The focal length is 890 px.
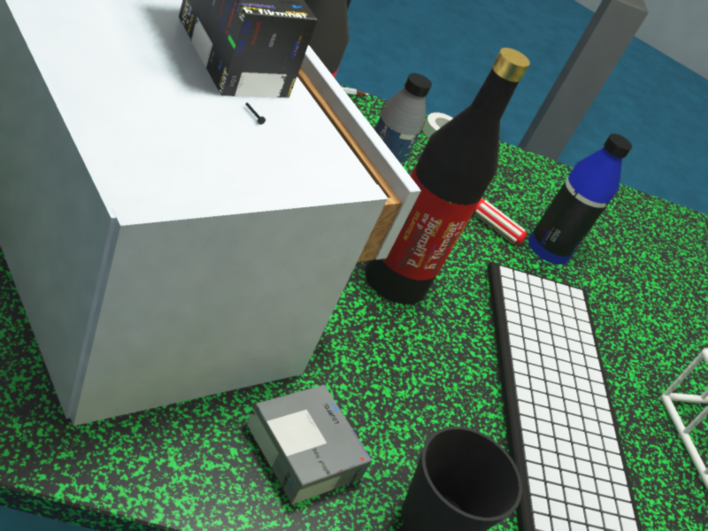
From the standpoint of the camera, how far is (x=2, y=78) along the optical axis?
77.6 cm

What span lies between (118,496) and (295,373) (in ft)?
0.71

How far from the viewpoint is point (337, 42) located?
3.168 feet

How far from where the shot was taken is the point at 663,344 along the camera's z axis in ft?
3.63

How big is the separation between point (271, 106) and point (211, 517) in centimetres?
34.5

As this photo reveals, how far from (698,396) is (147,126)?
713 mm

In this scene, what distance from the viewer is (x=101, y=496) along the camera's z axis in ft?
2.31

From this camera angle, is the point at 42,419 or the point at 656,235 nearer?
the point at 42,419

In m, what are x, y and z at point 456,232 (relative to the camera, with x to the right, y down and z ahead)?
(0.107, -0.035, 0.931)

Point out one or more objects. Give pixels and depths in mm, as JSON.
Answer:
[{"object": "screwdriver", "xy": [500, 222], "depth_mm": 1144}, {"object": "box", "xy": [250, 42], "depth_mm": 719}, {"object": "keyboard", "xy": [558, 407], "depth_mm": 935}, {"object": "cup", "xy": [461, 481], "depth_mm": 807}]

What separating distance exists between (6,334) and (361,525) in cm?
35.1

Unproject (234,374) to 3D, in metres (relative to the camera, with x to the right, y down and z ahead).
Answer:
(-0.108, 0.099, 0.808)

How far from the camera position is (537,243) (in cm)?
114.6

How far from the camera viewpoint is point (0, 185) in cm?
82.6

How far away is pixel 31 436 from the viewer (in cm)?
72.1

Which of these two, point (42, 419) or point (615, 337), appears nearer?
point (42, 419)

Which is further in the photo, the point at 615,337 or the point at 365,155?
the point at 615,337

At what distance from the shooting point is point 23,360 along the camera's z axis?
2.527 feet
